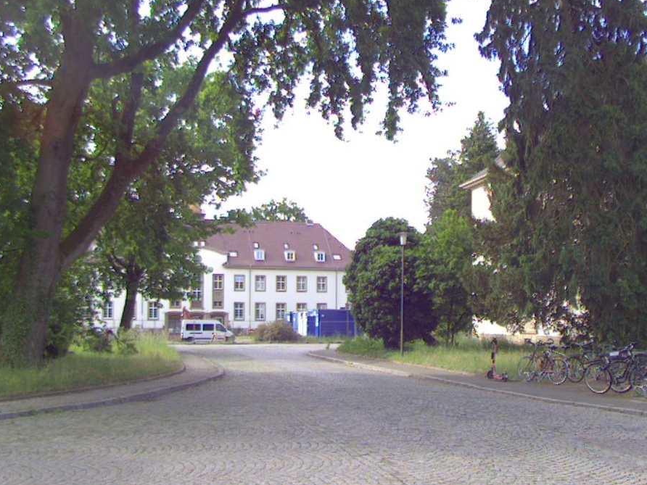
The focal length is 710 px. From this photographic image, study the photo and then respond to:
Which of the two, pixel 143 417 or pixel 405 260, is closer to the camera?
pixel 143 417

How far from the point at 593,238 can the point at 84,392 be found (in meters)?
17.5

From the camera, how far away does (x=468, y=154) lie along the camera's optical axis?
57.7m

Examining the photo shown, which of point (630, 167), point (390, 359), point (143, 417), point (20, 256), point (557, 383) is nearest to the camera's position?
point (143, 417)

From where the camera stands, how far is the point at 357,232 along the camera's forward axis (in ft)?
123

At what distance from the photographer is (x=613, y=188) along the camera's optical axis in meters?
26.1

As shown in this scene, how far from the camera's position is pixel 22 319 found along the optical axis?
19.2 metres

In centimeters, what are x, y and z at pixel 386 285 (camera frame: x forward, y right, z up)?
(3405, 305, -199)

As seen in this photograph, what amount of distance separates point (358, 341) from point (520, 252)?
14512 mm

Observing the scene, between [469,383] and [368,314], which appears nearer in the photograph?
[469,383]

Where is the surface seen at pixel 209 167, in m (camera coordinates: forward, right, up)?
(43.19, -6.78, 4.23)

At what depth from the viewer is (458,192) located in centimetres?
5732

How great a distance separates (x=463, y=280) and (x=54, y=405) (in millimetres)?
21443

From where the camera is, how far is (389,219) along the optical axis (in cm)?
3697

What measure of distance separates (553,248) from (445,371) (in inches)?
266

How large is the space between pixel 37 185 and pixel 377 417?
12186 millimetres

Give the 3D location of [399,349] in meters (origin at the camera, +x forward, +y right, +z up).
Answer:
(31.46, 3.37, -4.56)

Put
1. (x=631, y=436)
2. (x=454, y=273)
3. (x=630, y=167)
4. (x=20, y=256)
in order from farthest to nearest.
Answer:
(x=454, y=273), (x=630, y=167), (x=20, y=256), (x=631, y=436)

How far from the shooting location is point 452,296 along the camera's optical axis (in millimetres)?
37252

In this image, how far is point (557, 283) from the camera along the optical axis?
83.3 ft

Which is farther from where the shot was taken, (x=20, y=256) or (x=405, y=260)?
(x=405, y=260)

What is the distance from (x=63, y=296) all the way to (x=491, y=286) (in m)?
15.5

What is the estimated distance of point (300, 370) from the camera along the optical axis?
22.5 m
